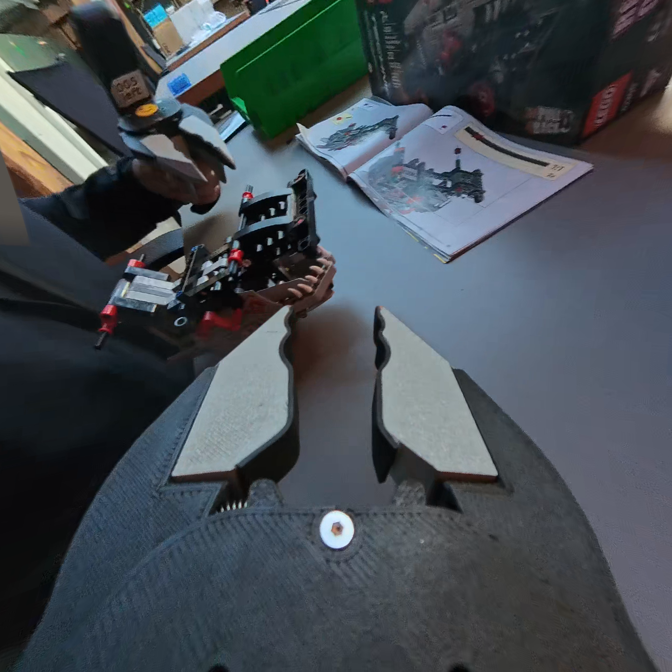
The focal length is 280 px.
Prompt: Find the real distance, not the image one, between the point at (158, 449) and the point at (634, 72). Use millimetres.
Response: 364

Prompt: Distance of the point at (604, 277) from the lens? Use millimetres.
Response: 168

Prompt: Which of the point at (185, 149) and the point at (464, 226) is at the greater distance from the camera?
Response: point at (185, 149)

Prompt: Looking from the camera, how much further away is the point at (634, 72) than the point at (158, 449)? Use millimetres.
Response: 136

Prompt: What depth would a depth sensor at the camera report for the point at (493, 6)? Use millimetres.
Response: 219

Prompt: distance camera the point at (316, 86)
Use millimetres.
Response: 496

